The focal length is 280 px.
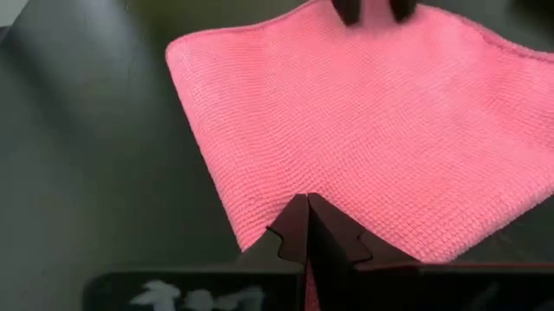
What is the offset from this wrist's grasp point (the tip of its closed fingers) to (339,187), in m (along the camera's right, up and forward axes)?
(0.015, 0.006, 0.008)

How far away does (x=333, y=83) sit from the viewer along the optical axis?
146mm

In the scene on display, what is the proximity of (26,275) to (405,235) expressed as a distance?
16.2 cm

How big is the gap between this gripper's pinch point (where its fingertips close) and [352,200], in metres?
0.020

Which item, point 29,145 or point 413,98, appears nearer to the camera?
point 413,98

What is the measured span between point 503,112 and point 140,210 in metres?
0.173

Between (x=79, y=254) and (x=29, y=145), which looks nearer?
(x=79, y=254)

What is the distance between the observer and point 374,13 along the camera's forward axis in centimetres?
16.3

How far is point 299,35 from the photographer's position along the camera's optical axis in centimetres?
16.6

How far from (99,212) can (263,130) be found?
8.9 cm

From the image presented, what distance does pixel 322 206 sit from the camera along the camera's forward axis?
91 millimetres

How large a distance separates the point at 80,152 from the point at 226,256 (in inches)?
4.24

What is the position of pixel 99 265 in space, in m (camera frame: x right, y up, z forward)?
(-0.078, -0.048, 0.122)

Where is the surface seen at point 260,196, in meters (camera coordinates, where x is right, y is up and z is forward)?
(-0.008, -0.017, 0.117)

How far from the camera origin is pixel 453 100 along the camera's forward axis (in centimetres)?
13.2

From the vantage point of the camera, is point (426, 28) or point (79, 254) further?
point (426, 28)

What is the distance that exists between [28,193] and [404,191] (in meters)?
0.186

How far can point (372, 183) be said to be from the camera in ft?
0.382

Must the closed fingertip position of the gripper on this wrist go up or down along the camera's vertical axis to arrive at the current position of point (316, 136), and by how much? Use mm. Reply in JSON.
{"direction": "up", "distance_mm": 28}

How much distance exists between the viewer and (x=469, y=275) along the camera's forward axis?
1.38 inches

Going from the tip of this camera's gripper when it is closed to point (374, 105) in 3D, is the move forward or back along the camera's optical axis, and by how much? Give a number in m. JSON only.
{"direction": "forward", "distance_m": 0.027}

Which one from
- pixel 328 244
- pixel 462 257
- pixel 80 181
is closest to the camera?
pixel 328 244

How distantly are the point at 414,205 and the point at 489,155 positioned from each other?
40mm

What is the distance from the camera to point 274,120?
5.44 inches

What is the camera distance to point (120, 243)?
0.126m

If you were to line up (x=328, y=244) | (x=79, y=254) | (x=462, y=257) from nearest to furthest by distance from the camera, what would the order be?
(x=328, y=244) → (x=462, y=257) → (x=79, y=254)

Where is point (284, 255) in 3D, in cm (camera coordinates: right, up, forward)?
(0.1, -2.1, 6.0)
